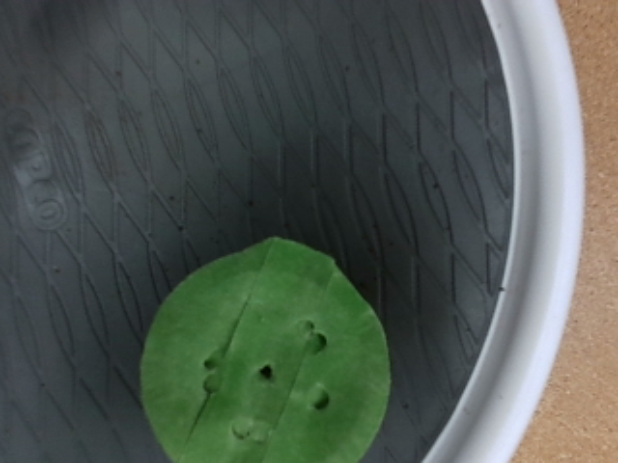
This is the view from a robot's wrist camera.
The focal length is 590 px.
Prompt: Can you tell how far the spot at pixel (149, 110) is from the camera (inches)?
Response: 6.7 in

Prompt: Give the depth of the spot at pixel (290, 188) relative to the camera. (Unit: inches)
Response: 6.6 in

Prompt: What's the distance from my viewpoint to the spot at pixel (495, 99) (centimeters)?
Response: 16.8 cm

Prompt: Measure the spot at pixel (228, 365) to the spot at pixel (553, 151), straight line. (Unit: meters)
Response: 0.100 m

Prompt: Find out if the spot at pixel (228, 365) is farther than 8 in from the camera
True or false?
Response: False

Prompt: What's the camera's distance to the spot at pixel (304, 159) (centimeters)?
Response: 16.9 cm

